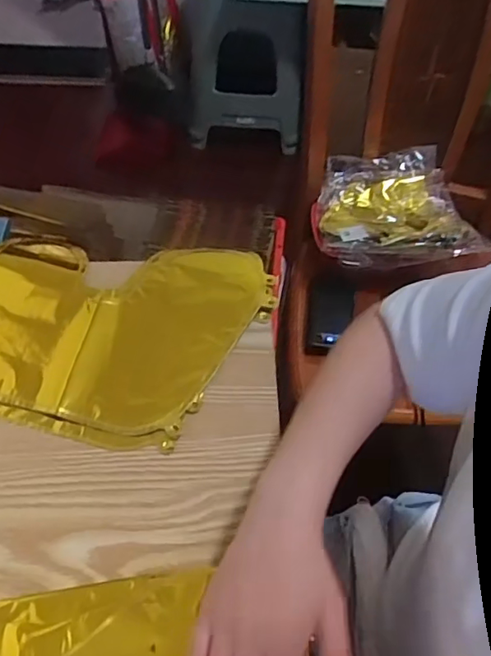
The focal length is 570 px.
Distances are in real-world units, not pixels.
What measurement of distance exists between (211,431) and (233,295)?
0.537 feet

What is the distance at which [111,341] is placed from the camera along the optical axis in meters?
0.521

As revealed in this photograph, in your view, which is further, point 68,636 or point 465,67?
point 465,67

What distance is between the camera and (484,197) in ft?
3.735

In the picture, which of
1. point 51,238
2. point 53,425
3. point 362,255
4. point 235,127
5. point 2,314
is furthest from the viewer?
point 235,127

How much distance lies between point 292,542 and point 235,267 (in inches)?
12.17

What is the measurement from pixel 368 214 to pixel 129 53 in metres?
1.521

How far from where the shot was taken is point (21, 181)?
2.545 m

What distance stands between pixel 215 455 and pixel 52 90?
2.382 m

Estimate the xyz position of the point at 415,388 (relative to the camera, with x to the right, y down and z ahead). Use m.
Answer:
(0.132, 0.047, 0.436)

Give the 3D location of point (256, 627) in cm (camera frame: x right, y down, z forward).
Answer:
(0.6, 17.8, 33.5)

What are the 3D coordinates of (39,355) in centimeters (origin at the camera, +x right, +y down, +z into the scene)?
(-18.3, 2.5, 50.6)

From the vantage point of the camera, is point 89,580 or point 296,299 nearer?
point 89,580

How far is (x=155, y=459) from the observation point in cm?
45.5

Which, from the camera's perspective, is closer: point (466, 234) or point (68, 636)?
point (68, 636)

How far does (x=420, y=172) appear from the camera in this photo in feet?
3.697

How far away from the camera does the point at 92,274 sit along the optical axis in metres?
0.586

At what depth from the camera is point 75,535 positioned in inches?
16.40

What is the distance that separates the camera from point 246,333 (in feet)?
1.749

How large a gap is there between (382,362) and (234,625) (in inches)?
8.80

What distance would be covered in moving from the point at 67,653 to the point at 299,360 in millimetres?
622

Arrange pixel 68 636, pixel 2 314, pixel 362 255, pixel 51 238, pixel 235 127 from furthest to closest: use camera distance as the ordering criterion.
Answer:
pixel 235 127 > pixel 362 255 > pixel 51 238 > pixel 2 314 > pixel 68 636

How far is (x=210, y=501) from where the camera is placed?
0.436 metres
